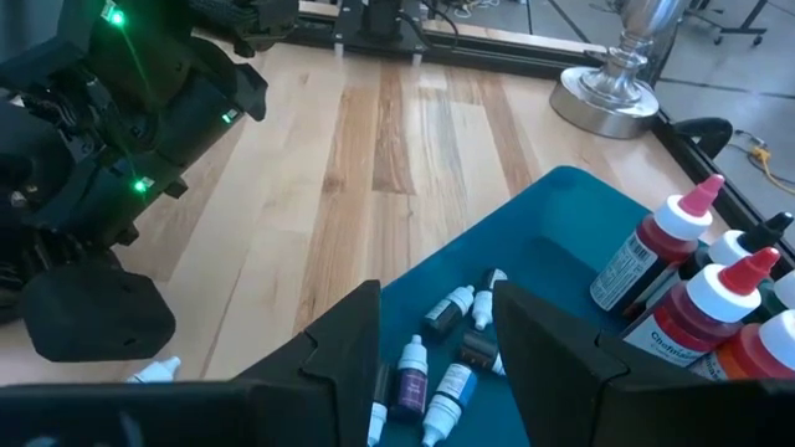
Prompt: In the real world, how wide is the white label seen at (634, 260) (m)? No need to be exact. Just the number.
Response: 0.02

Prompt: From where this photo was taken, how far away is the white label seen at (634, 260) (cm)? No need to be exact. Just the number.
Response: 26

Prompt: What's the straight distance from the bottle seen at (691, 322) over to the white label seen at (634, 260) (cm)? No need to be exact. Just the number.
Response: 6

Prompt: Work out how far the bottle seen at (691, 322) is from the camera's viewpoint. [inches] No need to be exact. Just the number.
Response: 8

